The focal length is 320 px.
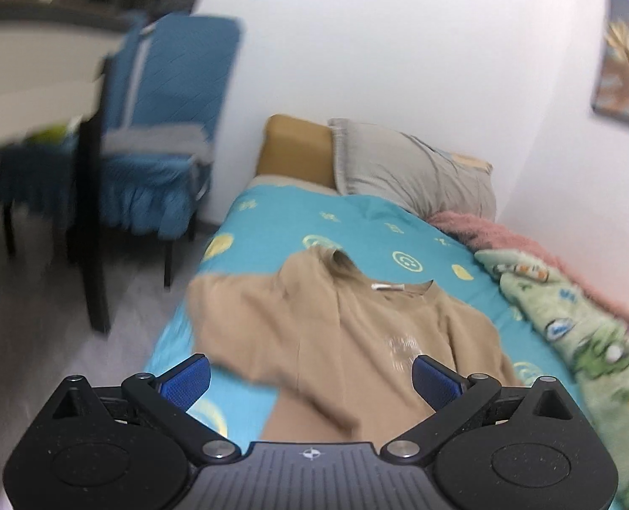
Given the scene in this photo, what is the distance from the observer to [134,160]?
71.4 cm

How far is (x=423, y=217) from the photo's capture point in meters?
1.01

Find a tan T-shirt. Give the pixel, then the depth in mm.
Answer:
[343, 325], 376 mm

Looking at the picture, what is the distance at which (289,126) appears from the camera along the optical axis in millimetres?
1013

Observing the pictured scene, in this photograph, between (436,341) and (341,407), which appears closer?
(341,407)

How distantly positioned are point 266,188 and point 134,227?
405mm

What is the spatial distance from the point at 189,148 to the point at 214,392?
0.79 metres

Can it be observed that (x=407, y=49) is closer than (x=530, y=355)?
No

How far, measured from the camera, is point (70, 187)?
69.6 cm

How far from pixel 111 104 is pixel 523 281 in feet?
4.87

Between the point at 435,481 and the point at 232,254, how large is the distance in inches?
18.72

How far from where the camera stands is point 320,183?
3.312ft

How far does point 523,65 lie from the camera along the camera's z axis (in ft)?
3.18

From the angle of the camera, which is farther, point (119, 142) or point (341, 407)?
point (119, 142)

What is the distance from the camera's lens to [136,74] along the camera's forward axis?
3.044 ft

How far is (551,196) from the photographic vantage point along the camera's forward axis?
101.4cm

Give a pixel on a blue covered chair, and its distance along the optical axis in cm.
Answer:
[177, 83], 95.3 cm

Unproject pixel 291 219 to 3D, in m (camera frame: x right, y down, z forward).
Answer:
(-0.048, -0.074, 0.661)

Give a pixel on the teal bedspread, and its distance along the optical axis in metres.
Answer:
(351, 228), 0.732 metres

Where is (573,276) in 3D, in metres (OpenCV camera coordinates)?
(0.740, 0.040, 0.674)
